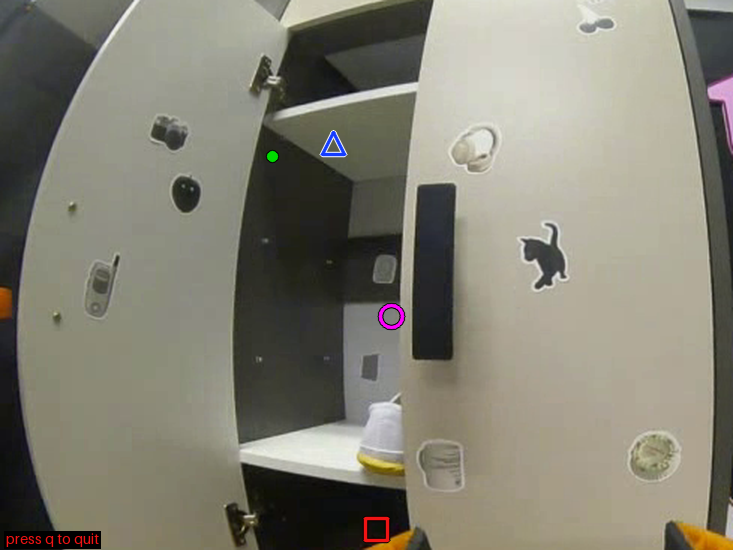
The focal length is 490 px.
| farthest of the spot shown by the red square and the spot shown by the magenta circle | the spot shown by the magenta circle |
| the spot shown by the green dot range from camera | 65 centimetres |
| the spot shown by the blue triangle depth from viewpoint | 70 centimetres |
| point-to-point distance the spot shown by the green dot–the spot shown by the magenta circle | 35 centimetres |
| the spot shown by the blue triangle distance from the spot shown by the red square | 66 centimetres |
